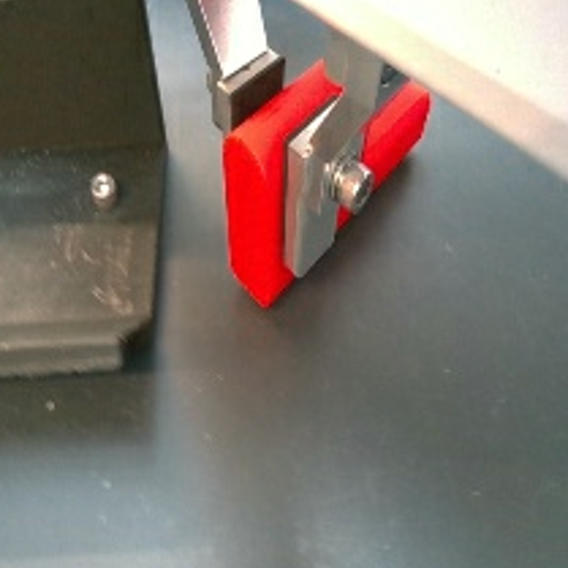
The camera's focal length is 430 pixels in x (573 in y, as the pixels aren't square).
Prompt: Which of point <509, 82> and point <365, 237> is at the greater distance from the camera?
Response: point <365, 237>

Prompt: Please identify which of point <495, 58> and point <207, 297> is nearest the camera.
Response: point <495, 58>

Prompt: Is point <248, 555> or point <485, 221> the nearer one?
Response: point <248, 555>

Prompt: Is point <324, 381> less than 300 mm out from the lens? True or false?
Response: true

